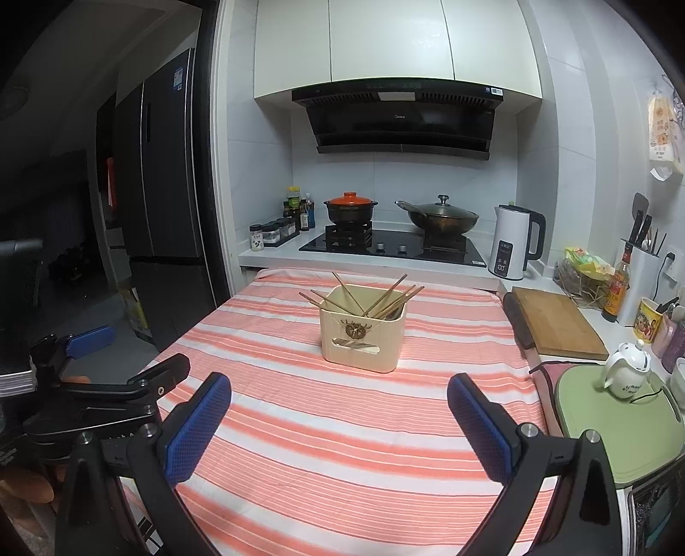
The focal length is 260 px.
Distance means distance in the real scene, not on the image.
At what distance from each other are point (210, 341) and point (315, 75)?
101.3cm

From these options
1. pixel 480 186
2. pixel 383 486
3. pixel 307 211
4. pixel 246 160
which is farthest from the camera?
pixel 307 211

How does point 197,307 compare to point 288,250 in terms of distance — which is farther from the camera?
point 197,307

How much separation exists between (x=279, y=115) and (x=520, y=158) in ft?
3.887

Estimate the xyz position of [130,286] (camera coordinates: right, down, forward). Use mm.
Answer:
(-1500, -72, 1470)

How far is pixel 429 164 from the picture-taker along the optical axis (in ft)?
3.588

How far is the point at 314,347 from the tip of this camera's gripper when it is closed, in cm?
42.5

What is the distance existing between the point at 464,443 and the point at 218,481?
35.5 cm

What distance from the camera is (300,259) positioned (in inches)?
36.17

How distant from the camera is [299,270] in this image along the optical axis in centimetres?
92.0

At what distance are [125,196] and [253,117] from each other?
0.883 metres

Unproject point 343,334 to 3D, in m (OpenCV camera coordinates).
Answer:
(0.011, 0.068, 0.465)

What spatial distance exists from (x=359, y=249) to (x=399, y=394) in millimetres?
650

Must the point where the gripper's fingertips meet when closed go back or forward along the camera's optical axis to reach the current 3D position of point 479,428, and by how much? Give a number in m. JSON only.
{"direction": "back", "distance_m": 0.049}

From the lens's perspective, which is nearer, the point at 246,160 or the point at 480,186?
the point at 246,160

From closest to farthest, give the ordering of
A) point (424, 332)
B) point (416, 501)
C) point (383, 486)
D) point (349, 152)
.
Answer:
point (416, 501)
point (383, 486)
point (424, 332)
point (349, 152)

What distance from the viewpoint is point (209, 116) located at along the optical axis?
70.8 centimetres

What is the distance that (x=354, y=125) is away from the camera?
0.991 m

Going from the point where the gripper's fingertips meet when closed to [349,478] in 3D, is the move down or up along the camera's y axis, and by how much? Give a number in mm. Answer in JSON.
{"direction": "down", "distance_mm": 202}

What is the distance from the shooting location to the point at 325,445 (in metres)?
0.334

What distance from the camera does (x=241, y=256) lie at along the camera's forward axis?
992 mm

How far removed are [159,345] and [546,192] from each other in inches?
89.23

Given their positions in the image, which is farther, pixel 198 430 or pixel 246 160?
pixel 246 160

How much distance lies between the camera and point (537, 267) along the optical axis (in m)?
0.767

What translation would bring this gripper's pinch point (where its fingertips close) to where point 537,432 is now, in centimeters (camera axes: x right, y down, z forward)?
(6.7, 1.0, -6.8)

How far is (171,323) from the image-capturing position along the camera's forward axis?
1.298 metres

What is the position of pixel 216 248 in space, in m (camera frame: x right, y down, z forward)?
(-0.474, -0.188, 0.944)
